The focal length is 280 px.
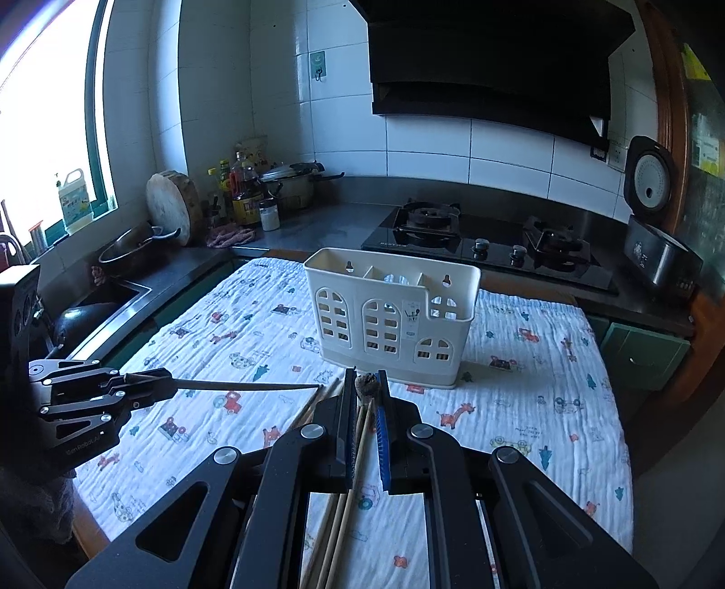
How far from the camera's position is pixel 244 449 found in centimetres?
26.8

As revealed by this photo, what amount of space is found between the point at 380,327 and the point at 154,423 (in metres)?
0.336

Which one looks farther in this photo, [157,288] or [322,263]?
[157,288]

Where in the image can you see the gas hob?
[485,236]

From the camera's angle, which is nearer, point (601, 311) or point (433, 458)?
point (433, 458)

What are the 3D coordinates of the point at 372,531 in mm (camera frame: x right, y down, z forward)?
(10, 202, 194)

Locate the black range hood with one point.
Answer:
(490, 68)

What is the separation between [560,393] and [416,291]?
26.1cm

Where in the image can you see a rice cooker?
(657, 236)

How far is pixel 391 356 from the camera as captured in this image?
12.98 inches

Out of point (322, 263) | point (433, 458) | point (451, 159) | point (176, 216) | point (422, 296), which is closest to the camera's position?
point (433, 458)

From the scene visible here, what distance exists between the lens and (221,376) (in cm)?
36.0

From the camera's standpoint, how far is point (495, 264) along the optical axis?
2.118ft

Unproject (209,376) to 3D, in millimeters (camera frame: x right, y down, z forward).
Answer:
(-224, 100, 359)

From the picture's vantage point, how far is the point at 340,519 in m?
0.204

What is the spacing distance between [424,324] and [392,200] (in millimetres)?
908

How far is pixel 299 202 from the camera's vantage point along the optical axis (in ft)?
3.419

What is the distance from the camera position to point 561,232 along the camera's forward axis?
0.718 metres

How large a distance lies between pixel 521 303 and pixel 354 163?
0.904 m

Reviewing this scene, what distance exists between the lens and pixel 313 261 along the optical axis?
13.18 inches
